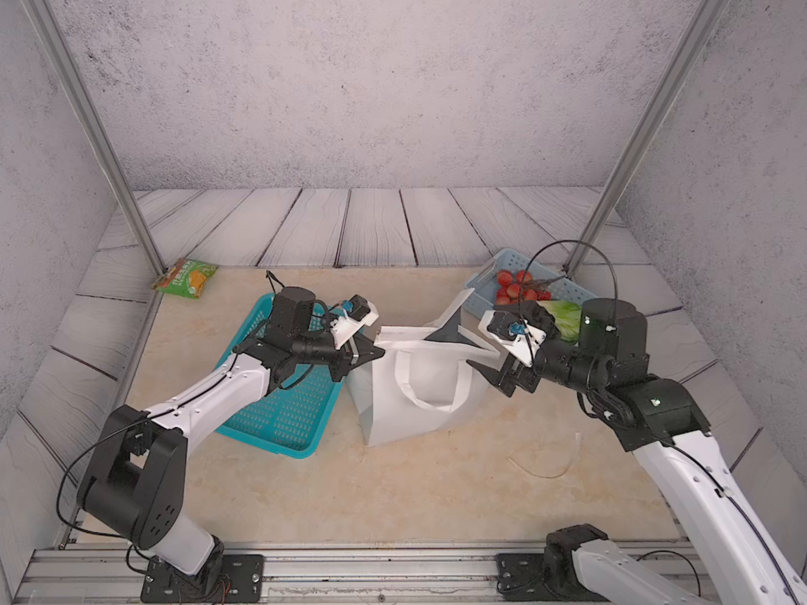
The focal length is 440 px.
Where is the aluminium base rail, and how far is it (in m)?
(396, 574), 0.761 m
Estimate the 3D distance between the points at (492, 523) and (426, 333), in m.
0.386
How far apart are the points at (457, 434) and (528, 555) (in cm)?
24.2
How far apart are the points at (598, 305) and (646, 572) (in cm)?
34.6
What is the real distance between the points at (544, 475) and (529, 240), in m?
0.630
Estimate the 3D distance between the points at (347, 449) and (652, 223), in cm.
82.4
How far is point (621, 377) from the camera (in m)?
0.505
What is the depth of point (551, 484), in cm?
85.3
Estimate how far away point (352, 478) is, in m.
0.865
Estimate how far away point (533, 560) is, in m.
0.760
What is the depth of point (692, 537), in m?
0.429
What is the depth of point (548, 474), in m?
0.867
